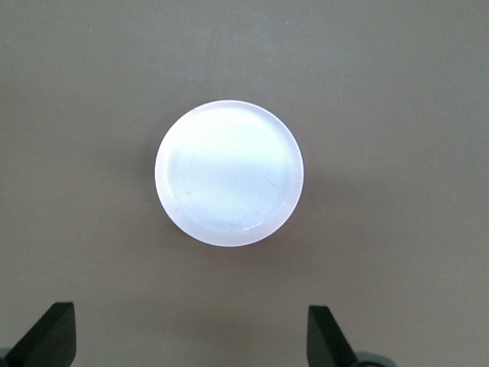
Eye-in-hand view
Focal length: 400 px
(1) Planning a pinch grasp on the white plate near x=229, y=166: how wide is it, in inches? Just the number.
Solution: 7.3
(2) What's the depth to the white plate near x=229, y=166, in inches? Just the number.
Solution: 19.9
